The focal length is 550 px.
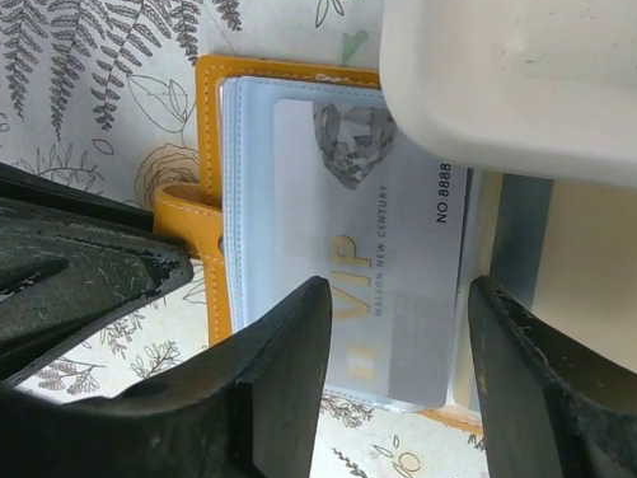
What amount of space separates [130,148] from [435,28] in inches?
5.51

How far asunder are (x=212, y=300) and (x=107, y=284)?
0.110ft

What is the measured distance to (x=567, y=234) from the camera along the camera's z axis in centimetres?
13.8

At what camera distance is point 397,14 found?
0.08 metres

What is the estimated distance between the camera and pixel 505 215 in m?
0.14

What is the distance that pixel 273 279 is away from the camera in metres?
0.17

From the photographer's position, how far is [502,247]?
5.74 inches

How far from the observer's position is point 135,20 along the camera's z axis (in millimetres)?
182

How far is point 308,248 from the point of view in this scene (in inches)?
6.32

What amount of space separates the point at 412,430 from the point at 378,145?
0.10 m

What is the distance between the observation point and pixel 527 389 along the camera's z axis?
0.248 ft

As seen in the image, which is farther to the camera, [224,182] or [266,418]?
[224,182]

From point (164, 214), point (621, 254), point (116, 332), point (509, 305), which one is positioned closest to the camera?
point (509, 305)

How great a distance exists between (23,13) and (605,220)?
20.1cm

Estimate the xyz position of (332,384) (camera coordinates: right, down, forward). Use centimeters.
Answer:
(0.5, 4.5, 17.3)

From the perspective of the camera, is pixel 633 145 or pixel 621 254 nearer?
pixel 633 145

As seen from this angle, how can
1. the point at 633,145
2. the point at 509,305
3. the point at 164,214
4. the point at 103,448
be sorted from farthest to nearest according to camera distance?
the point at 164,214, the point at 509,305, the point at 633,145, the point at 103,448

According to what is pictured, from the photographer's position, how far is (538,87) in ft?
0.42

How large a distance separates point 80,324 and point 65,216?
0.108 ft

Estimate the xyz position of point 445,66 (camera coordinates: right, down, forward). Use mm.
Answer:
(21, -29, 89)

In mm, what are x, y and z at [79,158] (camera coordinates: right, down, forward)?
(-84, -29, 210)

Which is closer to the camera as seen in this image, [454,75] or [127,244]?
[454,75]

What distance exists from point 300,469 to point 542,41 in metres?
0.11
